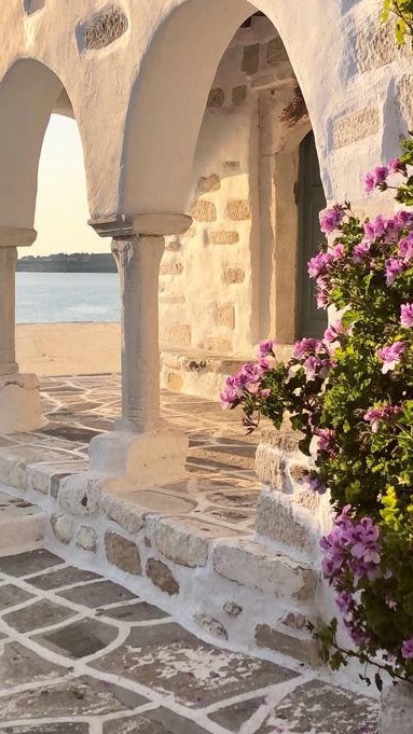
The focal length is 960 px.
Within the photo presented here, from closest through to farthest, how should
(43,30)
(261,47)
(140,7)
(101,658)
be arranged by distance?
(101,658)
(140,7)
(43,30)
(261,47)

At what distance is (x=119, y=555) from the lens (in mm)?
3995

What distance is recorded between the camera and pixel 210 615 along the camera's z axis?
3421mm

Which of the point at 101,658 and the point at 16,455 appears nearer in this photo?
the point at 101,658

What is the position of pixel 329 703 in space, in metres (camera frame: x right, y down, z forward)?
(0.35, 0.97, 2.88)

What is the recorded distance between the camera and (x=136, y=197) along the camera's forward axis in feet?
13.8

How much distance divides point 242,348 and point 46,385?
196 cm

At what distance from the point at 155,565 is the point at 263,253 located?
3412 mm

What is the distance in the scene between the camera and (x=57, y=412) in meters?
6.45

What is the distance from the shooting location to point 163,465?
436cm

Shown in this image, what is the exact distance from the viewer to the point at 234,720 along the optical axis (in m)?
2.82

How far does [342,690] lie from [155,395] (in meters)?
1.77

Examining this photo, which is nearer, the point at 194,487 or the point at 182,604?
the point at 182,604

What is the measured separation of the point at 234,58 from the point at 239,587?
459 centimetres

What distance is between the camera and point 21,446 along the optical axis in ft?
17.1

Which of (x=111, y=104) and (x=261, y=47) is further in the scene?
(x=261, y=47)

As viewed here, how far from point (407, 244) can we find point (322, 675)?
158cm

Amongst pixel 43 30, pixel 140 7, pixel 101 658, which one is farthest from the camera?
pixel 43 30

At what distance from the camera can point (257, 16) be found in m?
6.48

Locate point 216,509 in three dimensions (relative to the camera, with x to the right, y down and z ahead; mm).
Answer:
(38, 566, 3911)

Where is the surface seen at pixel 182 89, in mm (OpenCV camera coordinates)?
(-104, -1214, 4109)

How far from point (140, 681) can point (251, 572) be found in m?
0.49

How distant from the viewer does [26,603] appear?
12.5ft
